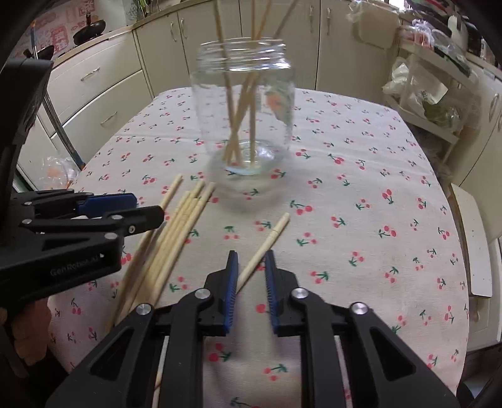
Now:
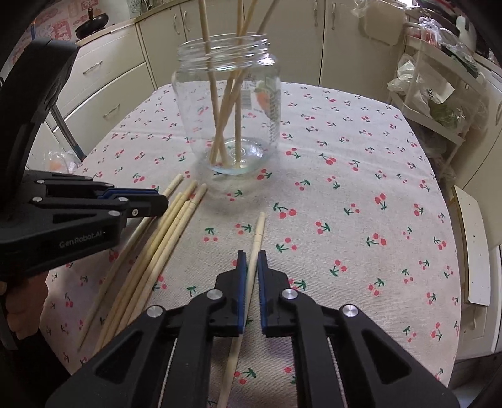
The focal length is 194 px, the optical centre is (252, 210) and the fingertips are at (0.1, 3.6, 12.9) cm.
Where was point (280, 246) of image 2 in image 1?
[301, 240]
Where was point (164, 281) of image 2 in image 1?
[185, 282]
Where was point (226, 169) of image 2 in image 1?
[240, 170]
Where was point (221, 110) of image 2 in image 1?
[237, 110]
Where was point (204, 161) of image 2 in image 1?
[218, 161]
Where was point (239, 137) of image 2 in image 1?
[253, 138]
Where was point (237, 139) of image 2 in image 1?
[252, 140]
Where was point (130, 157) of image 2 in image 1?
[137, 160]
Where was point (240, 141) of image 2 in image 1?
[254, 142]
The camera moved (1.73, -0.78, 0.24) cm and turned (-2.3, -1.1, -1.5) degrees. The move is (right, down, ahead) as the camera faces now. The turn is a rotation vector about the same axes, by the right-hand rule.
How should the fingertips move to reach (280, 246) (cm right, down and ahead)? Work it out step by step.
In image 1: (301, 240)
Lens distortion: small
With the camera's turn undone = (301, 240) rotated by (2.3, 1.1, 1.5) degrees = (304, 234)
Shift in x = 304 − 280 = 24 px
Pixels from centre = 304 − 252 = 52 px
Depth = (focal length × move right − pixels from centre × move ahead) / shift = (194 × 1.73 − 52 × 0.24) / 24 = (335.62 − 12.48) / 24 = 323.14 / 24 = 13.5 cm
Right of the camera = (x − centre x) × depth / focal length = (280 − 252) × 13.5 / 194 = 1.9 cm
Down from the camera = (y − centre y) × depth / focal length = (246 − 210) × 13.5 / 194 = 2.5 cm
From the fingertips = (right, down, depth) − fingertips = (1.9, 2.5, 13.5) − (0.1, 3.6, 12.9) = (1.8, -1.1, 0.6) cm
Between the fingers? maybe
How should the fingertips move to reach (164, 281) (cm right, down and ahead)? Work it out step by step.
In image 1: (185, 282)
Lens distortion: too large to triangulate
Depth ≈ 12.3 cm
Right of the camera ≈ -6.3 cm
Down from the camera ≈ 5.2 cm
From the fingertips = (right, down, depth) − fingertips = (-6.3, 5.2, 12.3) − (0.1, 3.6, 12.9) = (-6.4, 1.6, -0.6) cm
Between the fingers? no
